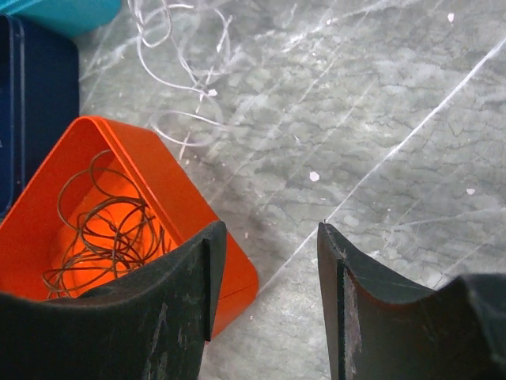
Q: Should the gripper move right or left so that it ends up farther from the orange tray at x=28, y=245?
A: right
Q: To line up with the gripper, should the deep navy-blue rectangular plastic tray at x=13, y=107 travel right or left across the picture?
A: right
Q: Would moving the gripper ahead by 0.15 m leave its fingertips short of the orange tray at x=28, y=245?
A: no
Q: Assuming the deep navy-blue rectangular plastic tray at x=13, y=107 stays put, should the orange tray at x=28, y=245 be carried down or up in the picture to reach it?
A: up
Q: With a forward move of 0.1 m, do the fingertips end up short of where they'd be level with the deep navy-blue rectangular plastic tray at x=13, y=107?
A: yes
